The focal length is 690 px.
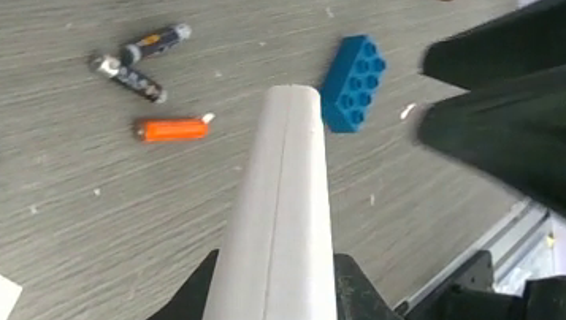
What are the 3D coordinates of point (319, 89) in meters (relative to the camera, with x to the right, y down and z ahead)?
(0.025, -0.048, 0.471)

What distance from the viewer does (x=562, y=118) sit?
22.2 cm

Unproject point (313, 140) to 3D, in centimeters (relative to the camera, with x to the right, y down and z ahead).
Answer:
(0.6, -0.4, 14.0)

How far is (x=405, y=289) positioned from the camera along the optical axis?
568mm

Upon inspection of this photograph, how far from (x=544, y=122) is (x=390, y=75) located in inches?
12.86

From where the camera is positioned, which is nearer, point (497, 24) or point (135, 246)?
point (497, 24)

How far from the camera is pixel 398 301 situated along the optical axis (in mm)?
562

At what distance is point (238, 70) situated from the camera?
40.8 centimetres

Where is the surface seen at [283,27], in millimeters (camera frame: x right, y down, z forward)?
(0, -84, 440)

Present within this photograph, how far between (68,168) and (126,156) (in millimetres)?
34

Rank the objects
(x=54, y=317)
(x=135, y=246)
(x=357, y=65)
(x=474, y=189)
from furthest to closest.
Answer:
(x=474, y=189) → (x=357, y=65) → (x=135, y=246) → (x=54, y=317)

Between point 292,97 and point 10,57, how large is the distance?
175mm

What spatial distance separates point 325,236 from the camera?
0.335 feet

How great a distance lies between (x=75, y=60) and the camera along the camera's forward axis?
31.9cm

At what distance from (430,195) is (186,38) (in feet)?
1.024

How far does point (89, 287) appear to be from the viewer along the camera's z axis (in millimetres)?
325

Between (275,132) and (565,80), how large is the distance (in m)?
0.119

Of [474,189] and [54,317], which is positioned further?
[474,189]

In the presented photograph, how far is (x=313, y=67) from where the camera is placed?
1.525ft

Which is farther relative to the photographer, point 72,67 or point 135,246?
point 135,246

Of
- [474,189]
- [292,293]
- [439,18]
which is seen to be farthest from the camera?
[474,189]

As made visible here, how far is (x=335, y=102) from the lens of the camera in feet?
1.498

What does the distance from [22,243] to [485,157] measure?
197mm
